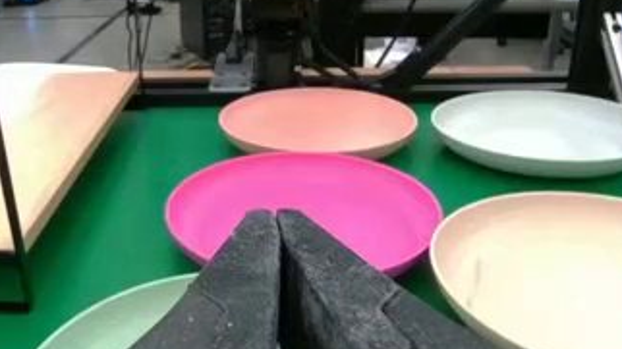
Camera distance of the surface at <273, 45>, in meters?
0.748 meters

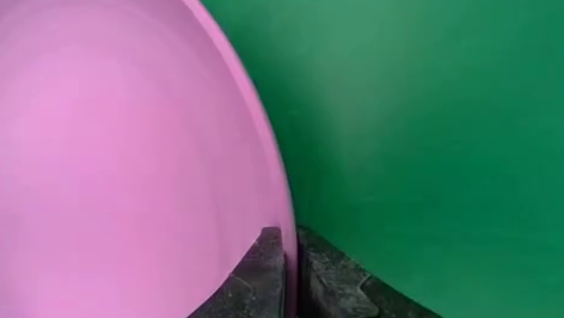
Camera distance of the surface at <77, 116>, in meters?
0.154 meters

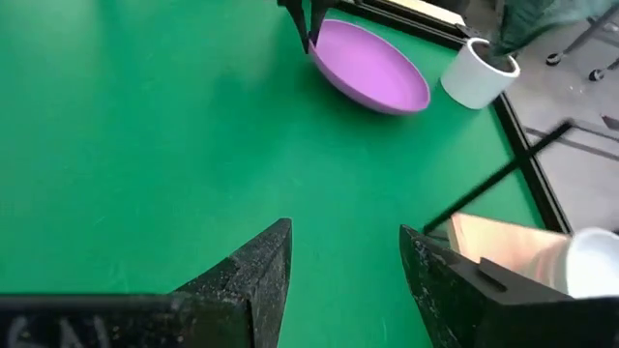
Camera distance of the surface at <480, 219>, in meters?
0.324 meters

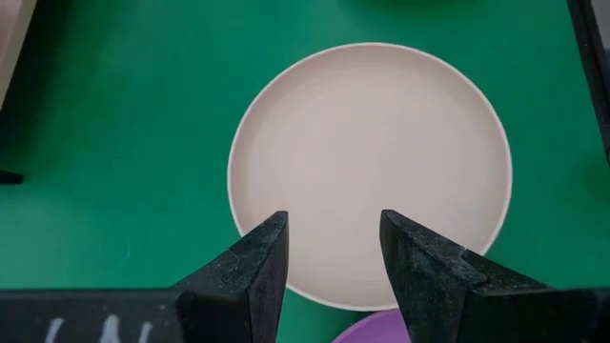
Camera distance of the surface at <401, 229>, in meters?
0.088 meters

